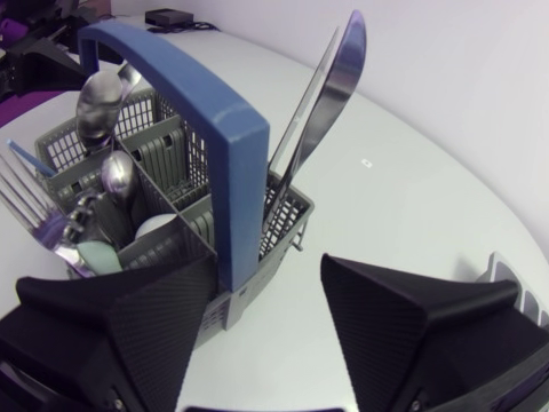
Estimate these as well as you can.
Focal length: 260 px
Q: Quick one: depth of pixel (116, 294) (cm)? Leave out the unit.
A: 4.9
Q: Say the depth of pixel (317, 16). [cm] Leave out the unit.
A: 56.9
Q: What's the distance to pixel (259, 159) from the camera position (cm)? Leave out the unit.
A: 7.6
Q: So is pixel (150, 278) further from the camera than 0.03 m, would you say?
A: Yep.
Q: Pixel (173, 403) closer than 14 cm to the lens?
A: Yep.
